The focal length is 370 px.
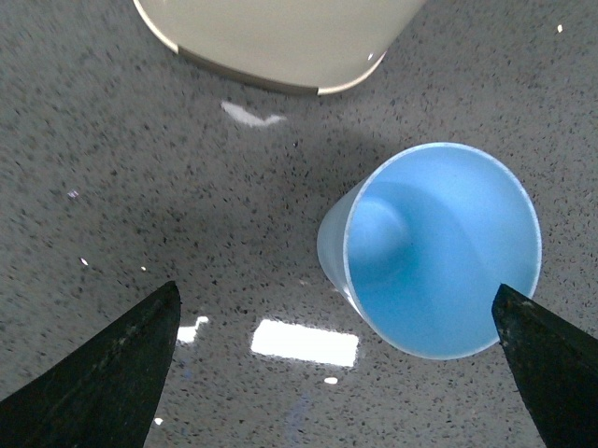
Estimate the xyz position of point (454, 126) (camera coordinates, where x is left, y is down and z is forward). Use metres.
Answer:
(-0.095, -0.063, 0.227)

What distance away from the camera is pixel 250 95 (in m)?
0.201

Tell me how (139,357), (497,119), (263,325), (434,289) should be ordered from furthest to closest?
(497,119)
(263,325)
(434,289)
(139,357)

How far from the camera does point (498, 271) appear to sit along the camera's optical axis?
14.8 centimetres

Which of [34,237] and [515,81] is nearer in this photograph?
[34,237]

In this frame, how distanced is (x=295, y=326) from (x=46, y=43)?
0.190 meters

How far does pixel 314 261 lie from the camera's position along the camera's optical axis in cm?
20.5

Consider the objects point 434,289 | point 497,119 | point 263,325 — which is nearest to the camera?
point 434,289

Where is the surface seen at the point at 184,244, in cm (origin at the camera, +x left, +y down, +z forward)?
(5.9, 0.7, 19.1)

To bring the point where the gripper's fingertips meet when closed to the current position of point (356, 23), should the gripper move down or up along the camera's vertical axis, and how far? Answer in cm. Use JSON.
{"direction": "up", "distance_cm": 9.4}

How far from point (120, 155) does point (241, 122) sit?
2.51 inches

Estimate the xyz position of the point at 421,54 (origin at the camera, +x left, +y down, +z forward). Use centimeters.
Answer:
(-7.5, -10.6, 22.5)

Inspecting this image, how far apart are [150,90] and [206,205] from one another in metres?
0.066

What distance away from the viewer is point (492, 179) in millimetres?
142

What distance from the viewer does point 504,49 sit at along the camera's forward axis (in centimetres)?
23.8

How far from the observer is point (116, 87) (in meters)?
0.187

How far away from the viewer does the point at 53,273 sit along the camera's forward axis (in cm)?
17.8

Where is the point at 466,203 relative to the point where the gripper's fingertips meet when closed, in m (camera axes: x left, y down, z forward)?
(-0.062, -0.030, 0.059)

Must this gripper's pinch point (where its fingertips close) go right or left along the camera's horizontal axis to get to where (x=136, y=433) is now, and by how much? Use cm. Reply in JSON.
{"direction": "left", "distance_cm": 4.6}

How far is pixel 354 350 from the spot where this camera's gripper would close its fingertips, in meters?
0.120

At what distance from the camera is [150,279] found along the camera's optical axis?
0.188 meters

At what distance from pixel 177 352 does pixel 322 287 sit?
8.3 centimetres

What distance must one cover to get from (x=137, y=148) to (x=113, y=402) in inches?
5.74

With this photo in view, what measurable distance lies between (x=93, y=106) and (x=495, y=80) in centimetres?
23.6

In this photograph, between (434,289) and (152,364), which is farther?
(434,289)

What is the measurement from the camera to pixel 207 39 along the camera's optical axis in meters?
0.159

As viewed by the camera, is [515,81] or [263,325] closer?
[263,325]
